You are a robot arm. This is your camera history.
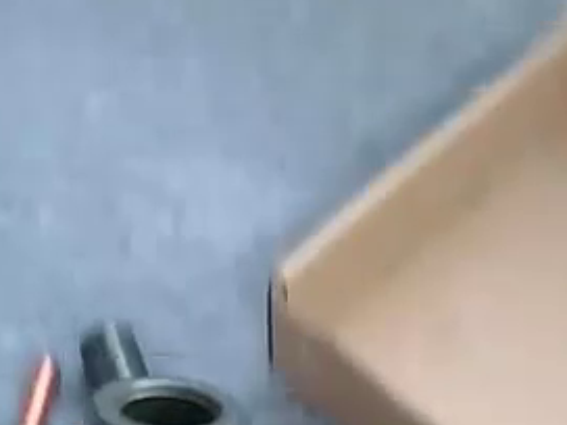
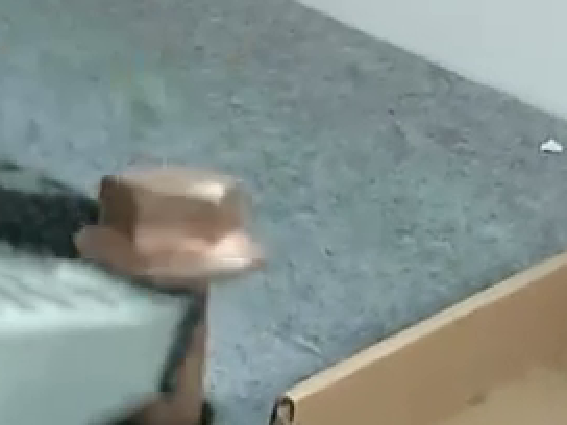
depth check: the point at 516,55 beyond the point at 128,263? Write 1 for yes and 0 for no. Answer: 1
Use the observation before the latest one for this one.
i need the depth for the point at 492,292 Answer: 0.313 meters
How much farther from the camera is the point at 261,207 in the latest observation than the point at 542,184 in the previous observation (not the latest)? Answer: 0.053 meters
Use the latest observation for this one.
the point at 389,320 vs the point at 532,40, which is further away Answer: The point at 532,40
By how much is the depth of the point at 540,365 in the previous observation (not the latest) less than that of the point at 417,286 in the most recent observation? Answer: 0.069 meters
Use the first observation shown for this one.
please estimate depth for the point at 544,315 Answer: 0.308 meters
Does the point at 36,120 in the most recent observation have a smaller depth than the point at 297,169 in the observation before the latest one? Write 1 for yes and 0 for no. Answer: 0
